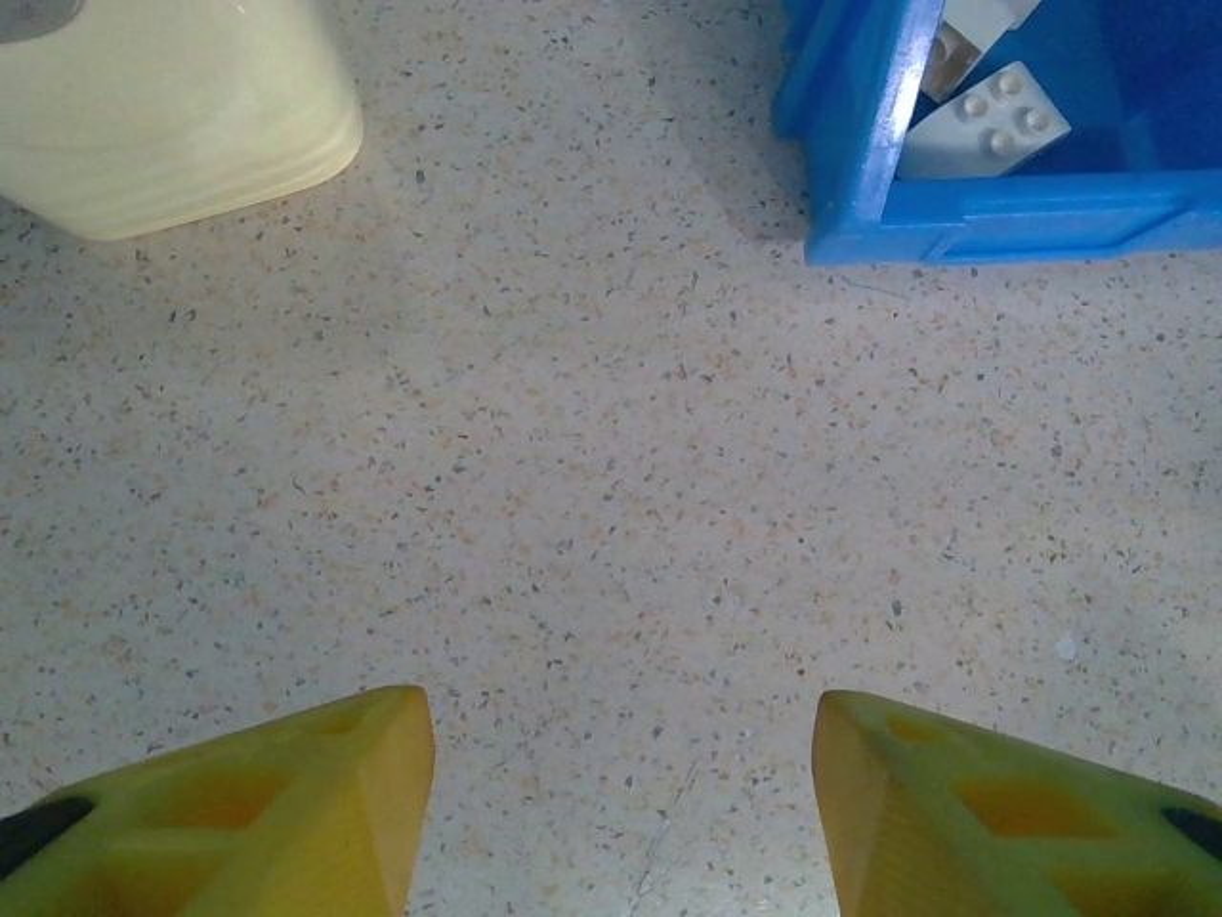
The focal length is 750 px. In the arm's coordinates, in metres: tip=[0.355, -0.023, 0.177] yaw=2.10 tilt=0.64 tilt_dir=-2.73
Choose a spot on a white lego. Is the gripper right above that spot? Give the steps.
White lego: pixel (982, 134)
Where the gripper would land: (584, 633)
Offset right in the image ≈ 0.140 m
Offset up in the image ≈ 0.175 m
Image right, in the arm's axes = (cos(yaw), sin(yaw)) = (cos(2.10), sin(2.10)) = (-0.505, 0.863)
Image up, in the arm's axes = (-sin(yaw), cos(yaw)) = (-0.863, -0.505)
Move = offset right × image right + offset up × image up = 0.140 × (-0.505, 0.863) + 0.175 × (-0.863, -0.505) = (-0.222, 0.032) m
New position = tip + move = (0.355, -0.023) + (-0.222, 0.032) = (0.133, 0.009) m
Distance to move = √((-0.222)² + 0.032²) = 0.224 m
Lined up (within 0.02 m)? 0.224 ≥ 0.02, so no
